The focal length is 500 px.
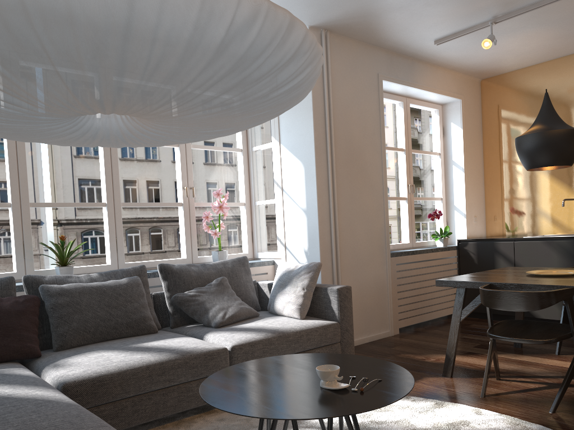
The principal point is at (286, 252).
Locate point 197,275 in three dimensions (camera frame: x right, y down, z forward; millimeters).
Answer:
(-686, 176, 3806)

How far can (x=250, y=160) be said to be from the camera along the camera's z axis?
4.90m

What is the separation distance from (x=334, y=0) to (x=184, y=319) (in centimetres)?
264

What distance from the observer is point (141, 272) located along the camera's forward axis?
3.58 meters

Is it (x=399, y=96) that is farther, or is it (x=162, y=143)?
(x=399, y=96)

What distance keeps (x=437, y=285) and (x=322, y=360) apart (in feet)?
5.01

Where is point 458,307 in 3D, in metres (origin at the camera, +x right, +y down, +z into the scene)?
(1.18, 0.38, 3.43)

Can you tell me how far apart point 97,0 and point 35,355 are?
7.65ft

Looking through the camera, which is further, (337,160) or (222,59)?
(337,160)

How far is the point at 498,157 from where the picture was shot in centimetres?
590

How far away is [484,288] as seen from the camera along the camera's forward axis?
9.70ft

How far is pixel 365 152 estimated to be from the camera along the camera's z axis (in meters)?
4.63

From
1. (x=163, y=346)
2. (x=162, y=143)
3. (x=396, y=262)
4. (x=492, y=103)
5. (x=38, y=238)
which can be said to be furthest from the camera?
(x=38, y=238)

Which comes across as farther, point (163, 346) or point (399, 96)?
point (399, 96)

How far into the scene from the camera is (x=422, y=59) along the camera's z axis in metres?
5.15

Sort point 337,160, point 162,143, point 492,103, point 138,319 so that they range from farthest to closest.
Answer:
point 492,103
point 337,160
point 138,319
point 162,143

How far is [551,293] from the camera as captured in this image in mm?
2712

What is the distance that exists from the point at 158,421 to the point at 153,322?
2.29 feet

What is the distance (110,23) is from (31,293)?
249 cm

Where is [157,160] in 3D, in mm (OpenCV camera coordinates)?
(-13585, -9666, 52117)

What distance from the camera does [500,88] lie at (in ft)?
19.1

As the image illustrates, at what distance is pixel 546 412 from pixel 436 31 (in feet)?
10.9

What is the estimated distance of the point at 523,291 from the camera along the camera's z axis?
9.00 ft
